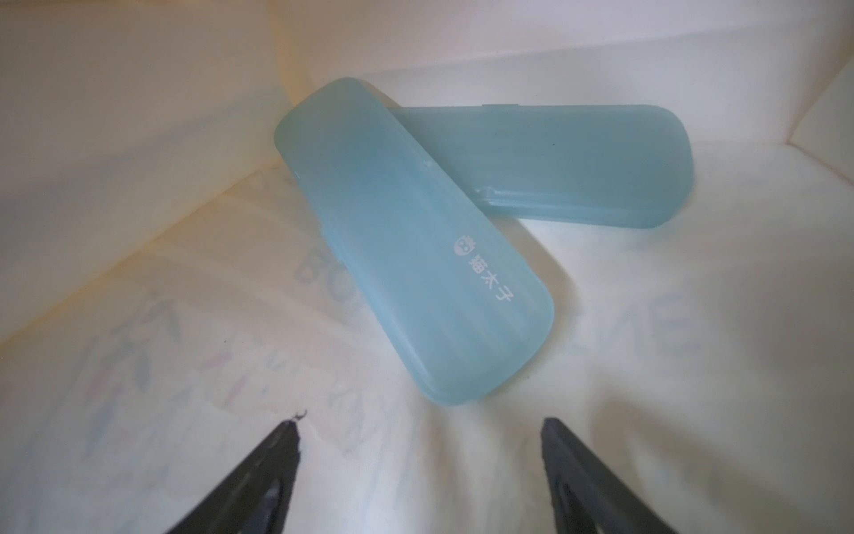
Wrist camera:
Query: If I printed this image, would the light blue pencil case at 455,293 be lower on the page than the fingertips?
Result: No.
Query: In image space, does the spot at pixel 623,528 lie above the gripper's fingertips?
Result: No.
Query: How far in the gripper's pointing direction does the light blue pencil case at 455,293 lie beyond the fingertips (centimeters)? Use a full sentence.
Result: The approach depth from the fingertips to the light blue pencil case at 455,293 is about 6.2 cm.
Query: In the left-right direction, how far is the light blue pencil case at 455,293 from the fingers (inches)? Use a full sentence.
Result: For the fingers to line up with the light blue pencil case at 455,293, the hand should shift 0.6 in right.
